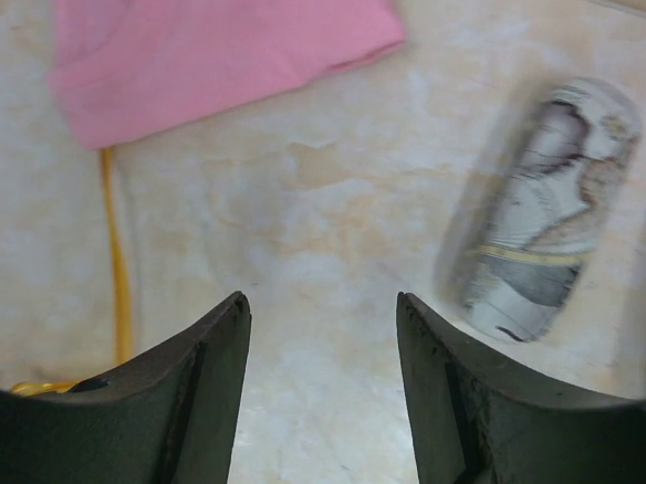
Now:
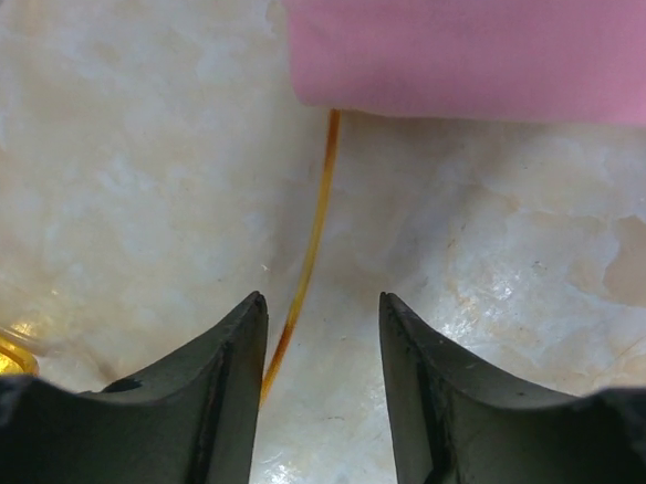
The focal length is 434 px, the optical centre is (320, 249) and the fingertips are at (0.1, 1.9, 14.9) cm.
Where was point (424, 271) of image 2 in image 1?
[203, 218]
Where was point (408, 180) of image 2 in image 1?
[170, 174]
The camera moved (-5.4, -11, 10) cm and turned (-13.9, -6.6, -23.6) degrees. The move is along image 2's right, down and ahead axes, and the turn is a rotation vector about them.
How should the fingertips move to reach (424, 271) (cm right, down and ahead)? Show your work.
In image 1: (203, 218)
Lens distortion: small
Corrected for the turn = (203, 218) rotated by (13.9, 6.6, 23.6) degrees = (294, 76)
Parallax in y = 76 − 271 = -195 px
Pixels from centre = 76 − 249 = -173 px
Depth = (focal length × move down − pixels from centre × move ahead) / parallax = (434 × (-11) − (-173) × 10) / (-195) = (-4774 − (-1730)) / (-195) = -3044 / (-195) = 15.6 cm
Right of the camera = (x − centre x) × depth / focal length = (424 − 320) × 15.6 / 434 = 3.7 cm
Down from the camera = (y − centre y) × depth / focal length = (271 − 249) × 15.6 / 434 = 0.8 cm
Offset = (right, down, depth) − fingertips = (3.7, 0.8, 15.6) − (0.1, 1.9, 14.9) = (3.6, -1.1, 0.7) cm
Between the fingers? maybe
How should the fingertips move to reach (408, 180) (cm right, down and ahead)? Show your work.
In image 1: (170, 174)
Lens distortion: small
Corrected for the turn = (170, 174) rotated by (13.9, 6.6, 23.6) degrees = (279, 16)
Parallax in y = 16 − 180 = -164 px
Pixels from centre = 16 − 249 = -233 px
Depth = (focal length × move down − pixels from centre × move ahead) / parallax = (434 × (-11) − (-233) × 10) / (-164) = (-4774 − (-2330)) / (-164) = -2444 / (-164) = 14.9 cm
Right of the camera = (x − centre x) × depth / focal length = (408 − 320) × 14.9 / 434 = 3.0 cm
Down from the camera = (y − centre y) × depth / focal length = (180 − 249) × 14.9 / 434 = -2.4 cm
Offset = (right, down, depth) − fingertips = (3.0, -2.4, 14.9) − (0.1, 1.9, 14.9) = (2.9, -4.3, 0.0) cm
Between the fingers? no
